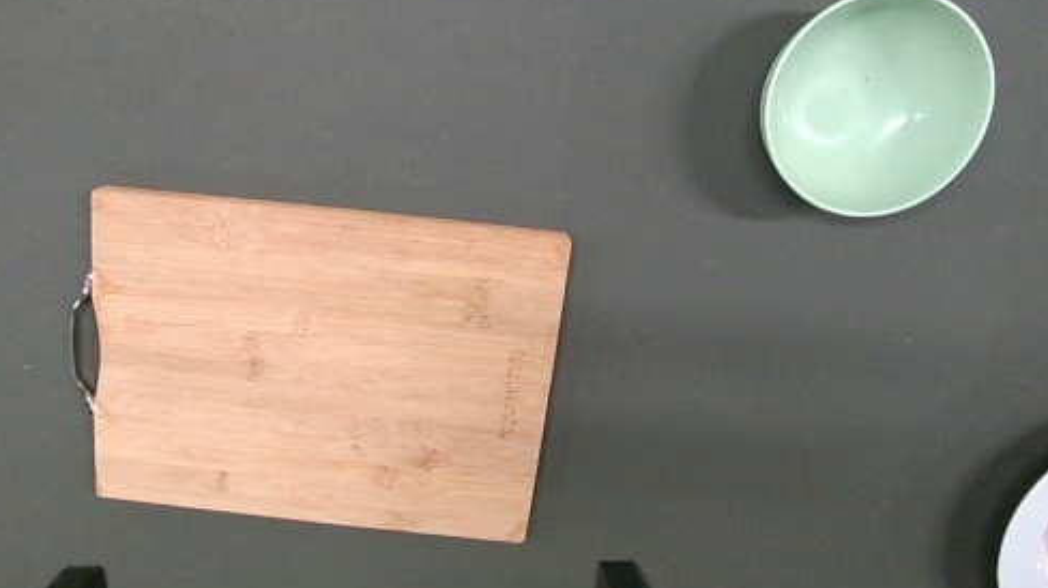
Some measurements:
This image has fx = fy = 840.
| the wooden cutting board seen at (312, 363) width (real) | 32.3 centimetres |
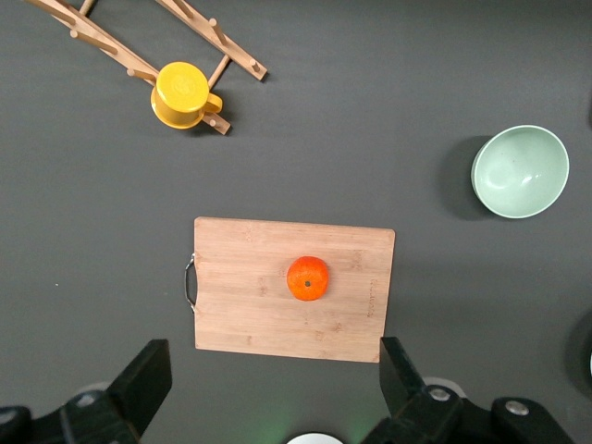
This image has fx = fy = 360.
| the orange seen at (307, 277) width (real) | 6.4 centimetres |
